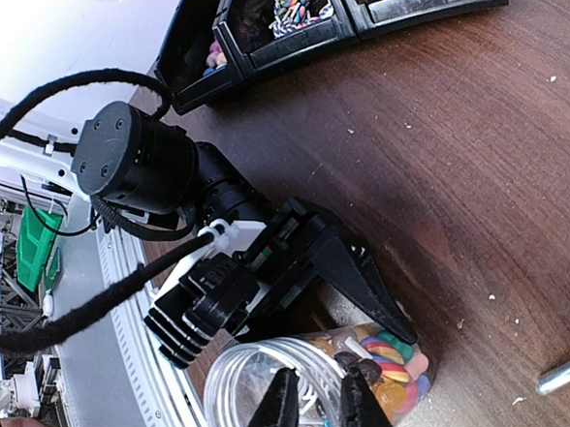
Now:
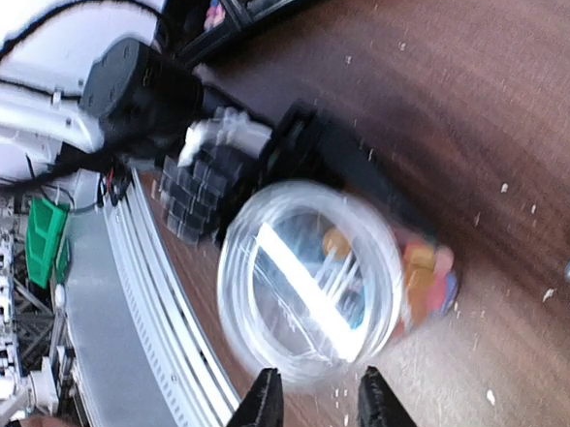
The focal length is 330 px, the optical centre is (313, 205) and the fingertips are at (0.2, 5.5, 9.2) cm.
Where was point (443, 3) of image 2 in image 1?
[456, 82]
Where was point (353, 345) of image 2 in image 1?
out of view
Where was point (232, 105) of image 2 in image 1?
[228, 173]
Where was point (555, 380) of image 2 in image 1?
out of view
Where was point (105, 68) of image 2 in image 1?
[97, 133]
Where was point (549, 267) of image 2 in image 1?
[522, 377]
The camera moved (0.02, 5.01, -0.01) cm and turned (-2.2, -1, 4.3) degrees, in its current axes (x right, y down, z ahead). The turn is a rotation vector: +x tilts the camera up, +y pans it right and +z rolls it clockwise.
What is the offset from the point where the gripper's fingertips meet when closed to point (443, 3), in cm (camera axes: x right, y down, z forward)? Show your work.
Same point in image 1: (456, 82)
Lens distortion: too large to triangulate
Depth: about 20.7 cm
Right of the camera: about 10.0 cm
Down from the camera: about -15.6 cm
Offset = (right, down, depth) - fingertips = (10.0, -15.6, 20.7) - (0.2, 5.5, 9.2) = (9.8, -21.1, 11.5) cm
Between the fingers? no
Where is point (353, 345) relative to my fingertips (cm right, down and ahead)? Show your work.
Same point in image 1: out of view, so can't triangulate
Depth: about 9.0 cm
Right of the camera: about 1.2 cm
Down from the camera: about 4.1 cm
Offset = (right, down, depth) - fingertips = (1.2, 4.1, 9.0) - (0.2, 5.5, 9.2) = (1.0, -1.4, -0.2) cm
Between the fingers? maybe
